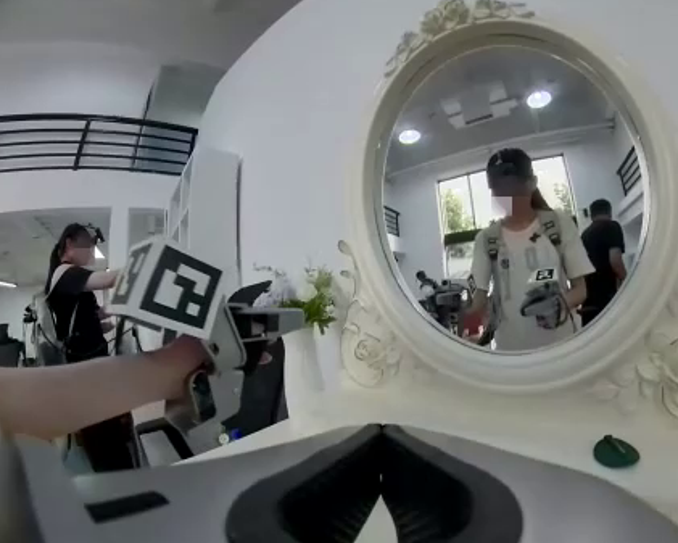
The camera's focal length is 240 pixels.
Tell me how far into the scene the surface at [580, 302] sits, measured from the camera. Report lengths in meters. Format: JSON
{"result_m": 0.221}
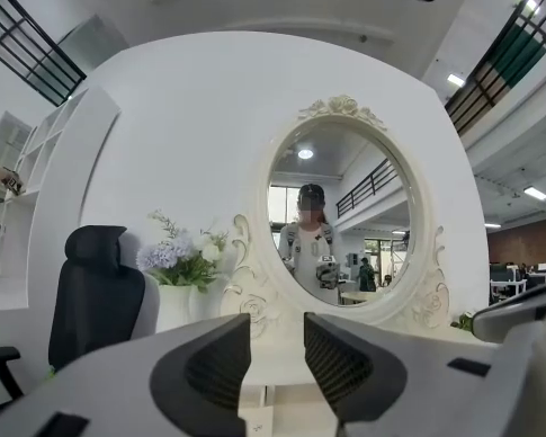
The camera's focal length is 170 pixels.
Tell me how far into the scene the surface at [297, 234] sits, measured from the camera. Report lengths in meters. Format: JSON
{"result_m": 0.430}
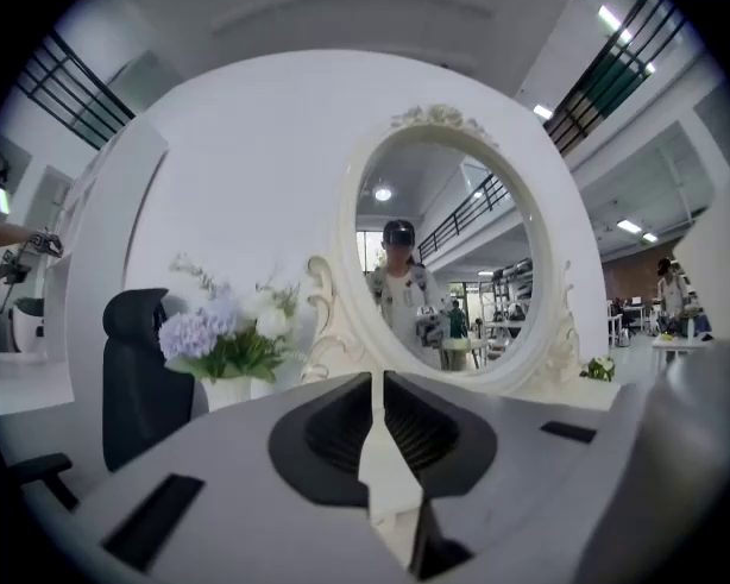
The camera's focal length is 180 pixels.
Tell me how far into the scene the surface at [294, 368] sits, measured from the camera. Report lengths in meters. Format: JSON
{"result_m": 0.268}
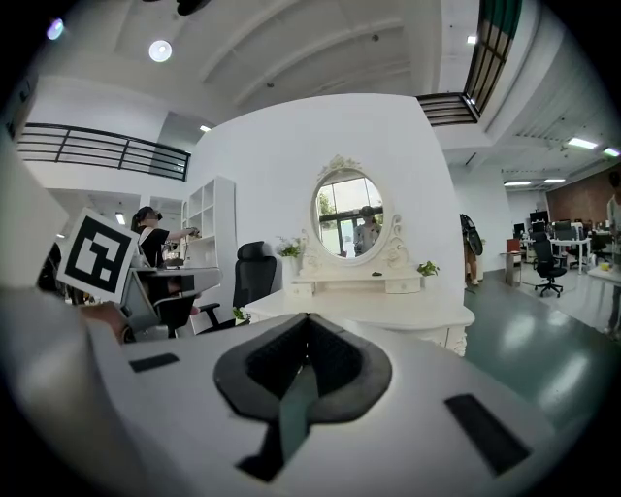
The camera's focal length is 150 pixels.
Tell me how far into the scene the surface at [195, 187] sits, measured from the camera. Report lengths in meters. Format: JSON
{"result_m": 2.236}
